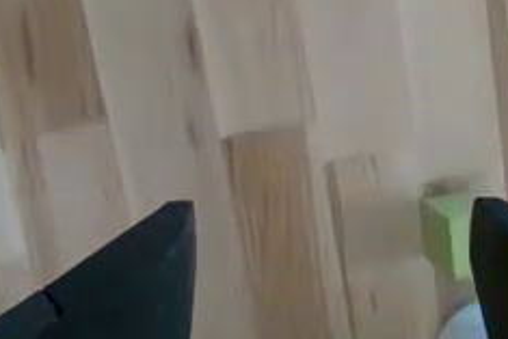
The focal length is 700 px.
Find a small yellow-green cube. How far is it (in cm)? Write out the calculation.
Pixel: (446, 210)
Edges: (447, 195), (447, 275)
Size in the image = 275 - 195 = 80 px
Real size: about 3.7 cm
Depth = focal length * real size / size in the image = 700 * 3.7 / 80 = 32.4 cm
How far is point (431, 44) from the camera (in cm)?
33.4
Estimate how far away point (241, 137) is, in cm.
31.7
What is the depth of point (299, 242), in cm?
33.4
